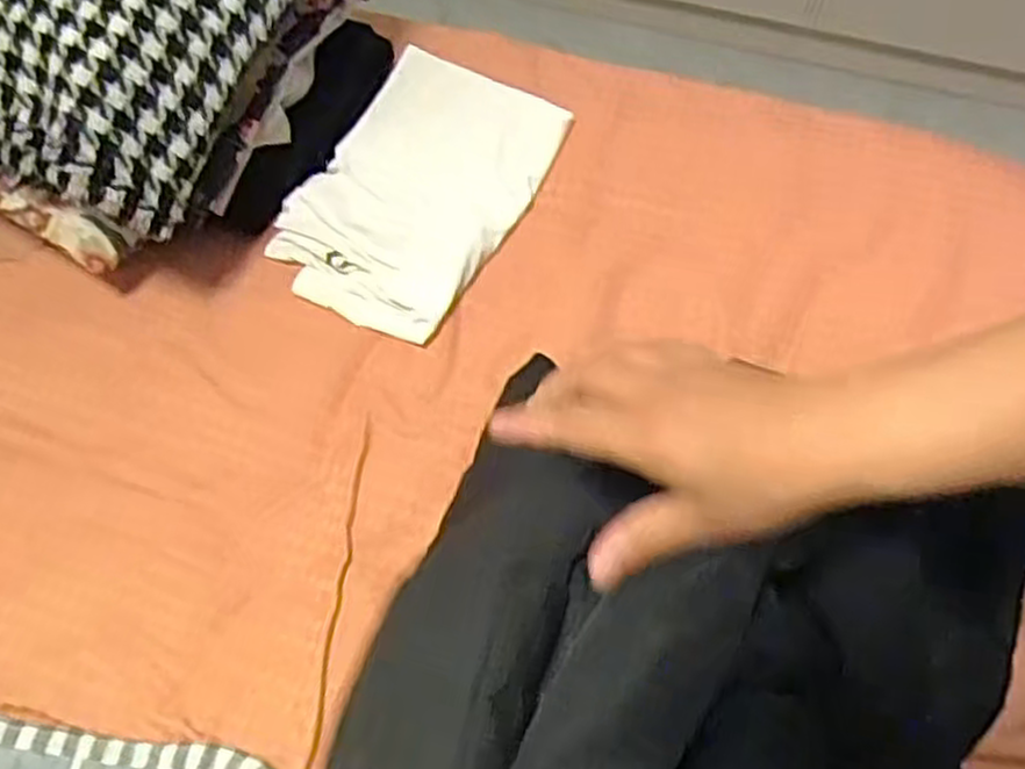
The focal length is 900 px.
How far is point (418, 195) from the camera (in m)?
0.753
